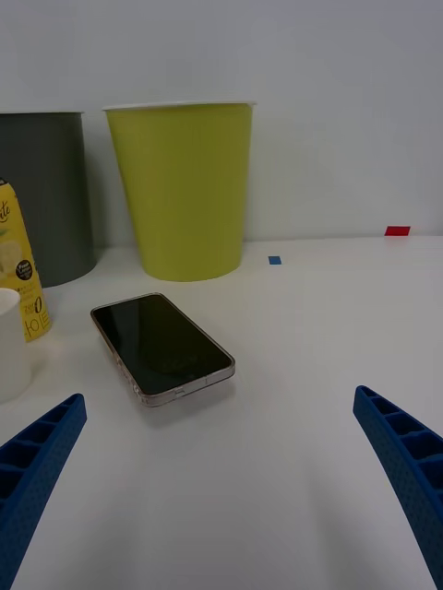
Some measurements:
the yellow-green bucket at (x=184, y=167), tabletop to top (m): 0.22
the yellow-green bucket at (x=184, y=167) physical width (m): 0.17
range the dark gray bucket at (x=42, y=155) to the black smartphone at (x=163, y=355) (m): 0.32
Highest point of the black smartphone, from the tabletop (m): 0.04
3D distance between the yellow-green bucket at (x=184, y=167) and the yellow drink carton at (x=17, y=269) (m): 0.22
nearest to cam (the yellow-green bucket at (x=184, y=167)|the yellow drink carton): yellow drink carton
